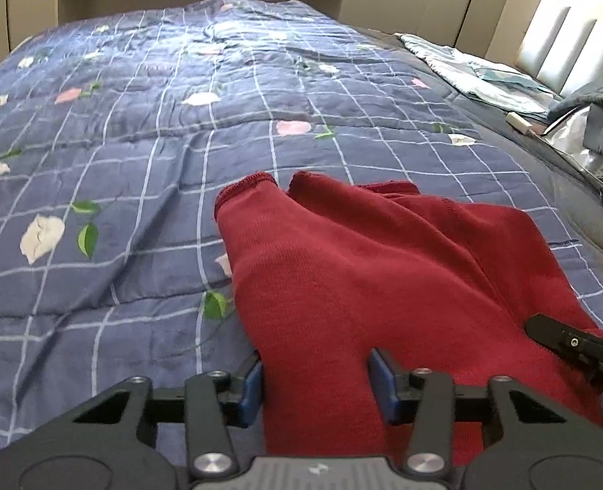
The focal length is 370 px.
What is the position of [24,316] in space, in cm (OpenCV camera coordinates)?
(-19.3, 4.5, 19.3)

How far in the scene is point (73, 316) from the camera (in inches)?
8.05

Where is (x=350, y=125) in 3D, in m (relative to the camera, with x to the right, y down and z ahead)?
(0.059, -0.149, 0.431)

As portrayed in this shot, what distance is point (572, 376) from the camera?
161 millimetres

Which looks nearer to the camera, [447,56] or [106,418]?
[106,418]

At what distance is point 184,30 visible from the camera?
756 millimetres

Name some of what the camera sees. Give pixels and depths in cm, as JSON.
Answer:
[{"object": "red knit garment", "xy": [364, 273], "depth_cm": 19.1}]

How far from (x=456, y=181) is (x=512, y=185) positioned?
0.095 meters

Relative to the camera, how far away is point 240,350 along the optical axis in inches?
8.11

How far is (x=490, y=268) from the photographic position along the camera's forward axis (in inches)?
8.76

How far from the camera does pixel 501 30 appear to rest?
66.39 inches

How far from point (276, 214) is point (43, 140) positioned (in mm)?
344

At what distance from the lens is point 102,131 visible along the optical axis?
0.368 meters

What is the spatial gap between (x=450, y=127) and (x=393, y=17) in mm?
1551

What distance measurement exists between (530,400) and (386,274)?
0.402 ft

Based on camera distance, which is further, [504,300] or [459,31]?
[459,31]

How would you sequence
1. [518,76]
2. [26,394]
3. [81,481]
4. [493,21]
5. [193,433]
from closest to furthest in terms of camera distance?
[81,481] < [193,433] < [26,394] < [518,76] < [493,21]

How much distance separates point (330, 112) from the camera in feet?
1.478
